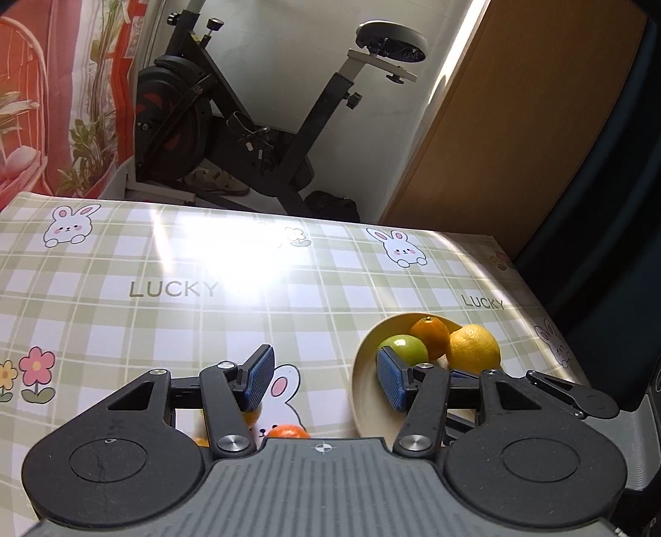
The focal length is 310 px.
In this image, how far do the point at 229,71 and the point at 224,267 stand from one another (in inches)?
42.98

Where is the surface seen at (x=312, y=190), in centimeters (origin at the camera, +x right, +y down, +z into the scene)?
(-4.6, -37.4, 126.2)

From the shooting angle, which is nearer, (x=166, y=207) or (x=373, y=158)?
(x=166, y=207)

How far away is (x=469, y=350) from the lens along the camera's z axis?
269mm

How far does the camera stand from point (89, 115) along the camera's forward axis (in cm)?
53.5

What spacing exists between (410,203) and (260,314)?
17.04 inches

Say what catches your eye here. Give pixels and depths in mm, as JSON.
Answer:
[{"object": "tablecloth", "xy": [123, 330], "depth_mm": 226}]

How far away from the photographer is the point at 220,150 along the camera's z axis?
0.95m

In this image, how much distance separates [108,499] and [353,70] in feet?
2.97

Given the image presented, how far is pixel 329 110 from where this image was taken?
786 mm

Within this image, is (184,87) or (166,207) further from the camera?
(184,87)

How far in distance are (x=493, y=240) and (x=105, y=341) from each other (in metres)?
0.67

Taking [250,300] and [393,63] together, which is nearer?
[250,300]

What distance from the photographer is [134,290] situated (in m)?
0.26

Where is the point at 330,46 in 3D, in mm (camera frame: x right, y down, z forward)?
(25, -838, 883)

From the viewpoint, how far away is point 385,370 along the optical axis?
0.12m

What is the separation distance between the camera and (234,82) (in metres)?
1.02

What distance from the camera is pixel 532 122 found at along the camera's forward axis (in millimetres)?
411
